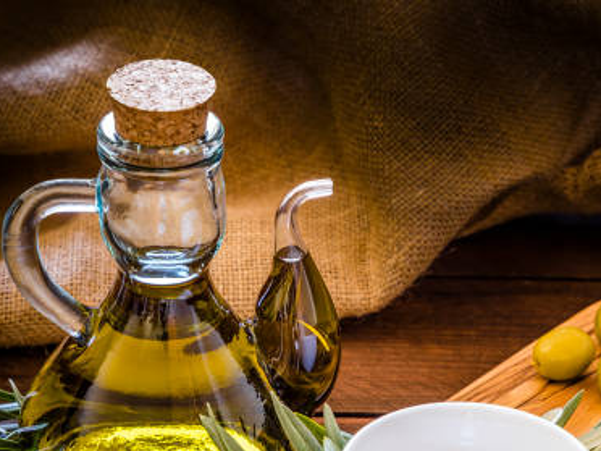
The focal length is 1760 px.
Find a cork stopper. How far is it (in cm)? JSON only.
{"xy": [160, 101], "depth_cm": 63.1}
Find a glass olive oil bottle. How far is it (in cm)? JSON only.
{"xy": [162, 319], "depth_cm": 67.5}
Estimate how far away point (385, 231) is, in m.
0.92
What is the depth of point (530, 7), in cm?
94.2
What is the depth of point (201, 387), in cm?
67.8
